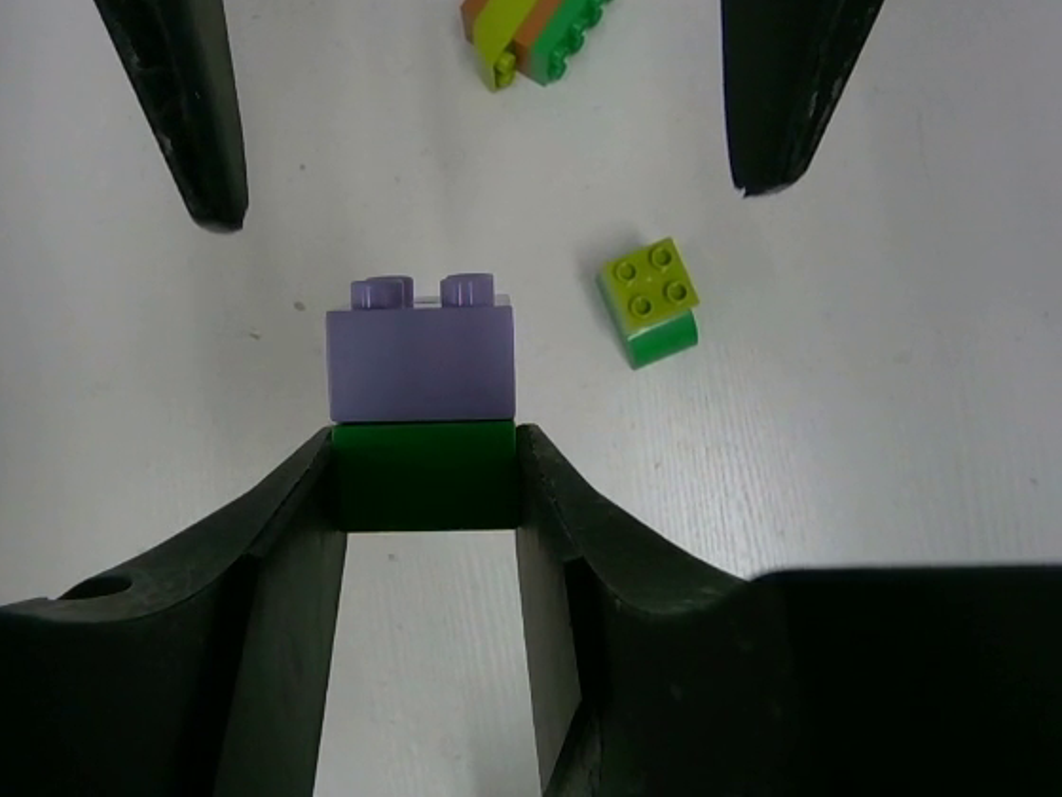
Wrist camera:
What does the purple lego near column 410, row 359 measure lengthwise? approx. 3.1 centimetres
Taking depth into account, what's the distance between the green lego near column 647, row 285 and the purple lego near column 410, row 359? approx. 21.4 centimetres
how far away is the purple lego near column 410, row 359 from the camera in this shot approx. 12.6 centimetres
What's the depth of the green lego near column 647, row 285 in this frame? approx. 32.0 centimetres
the purple lego near column 410, row 359 how wide approx. 2.0 centimetres
Give your best guess for how wide the green lego near column 647, row 285 is. approx. 3.6 centimetres
